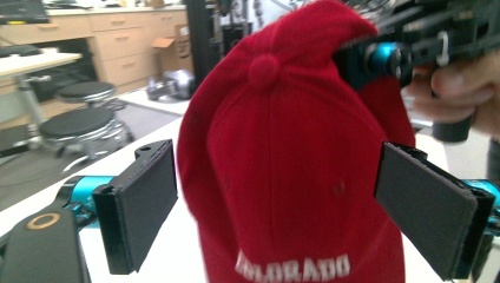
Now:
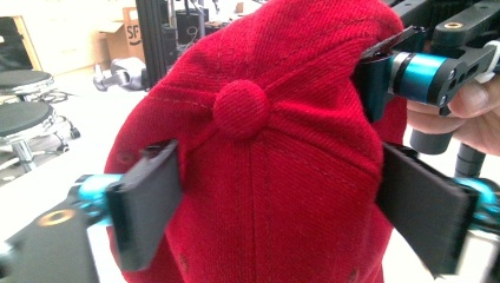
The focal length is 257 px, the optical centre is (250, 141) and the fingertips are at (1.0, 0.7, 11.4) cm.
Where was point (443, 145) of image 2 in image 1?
[463, 134]
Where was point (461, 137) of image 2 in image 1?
[479, 127]
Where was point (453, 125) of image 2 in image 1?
[462, 114]
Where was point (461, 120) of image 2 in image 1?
[469, 109]
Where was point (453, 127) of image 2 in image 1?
[464, 116]
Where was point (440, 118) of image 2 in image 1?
[447, 107]
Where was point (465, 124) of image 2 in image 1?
[476, 114]
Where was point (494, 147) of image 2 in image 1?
out of view
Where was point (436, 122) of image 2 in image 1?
[446, 111]
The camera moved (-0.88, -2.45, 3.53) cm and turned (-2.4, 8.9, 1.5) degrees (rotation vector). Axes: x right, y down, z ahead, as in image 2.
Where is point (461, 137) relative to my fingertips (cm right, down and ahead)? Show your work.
Match in image 1: (479, 127)
Lens distortion: small
Corrected for the turn = (479, 127) rotated by (2.4, -8.9, -1.5) degrees = (416, 113)
Shift in x = 416 − 461 = -45 px
Pixels from centre = 416 − 250 = 166 px
Depth = (focal length × move right − pixels from centre × move ahead) / shift = (257 × (-0.88) − 166 × 3.53) / (-45) = (-226.16 − 585.98) / (-45) = -812.14 / (-45) = 18.0 cm
Right of the camera ≈ 15.0 cm
Down from the camera ≈ -0.3 cm
From the fingertips = (right, down, depth) − fingertips = (15.0, -0.3, 18.0) − (1.0, 0.7, 11.4) = (14.0, -1.0, 6.6) cm
Is that point where the fingertips would close? no
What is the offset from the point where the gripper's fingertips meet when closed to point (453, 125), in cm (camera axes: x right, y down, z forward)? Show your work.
Match in image 1: (462, 114)
Lens distortion: small
Corrected for the turn = (462, 114) rotated by (2.4, -8.9, -1.5) degrees = (402, 102)
Shift in x = 402 − 453 = -51 px
Pixels from centre = 402 − 250 = 152 px
Depth = (focal length × move right − pixels from centre × move ahead) / shift = (257 × (-0.88) − 152 × 3.53) / (-51) = (-226.16 − 536.56) / (-51) = -762.72 / (-51) = 15.0 cm
Right of the camera ≈ 12.0 cm
Down from the camera ≈ -0.9 cm
From the fingertips = (right, down, depth) − fingertips = (12.0, -0.9, 15.0) − (1.0, 0.7, 11.4) = (11.0, -1.6, 3.6) cm
Is that point where the fingertips would close? no
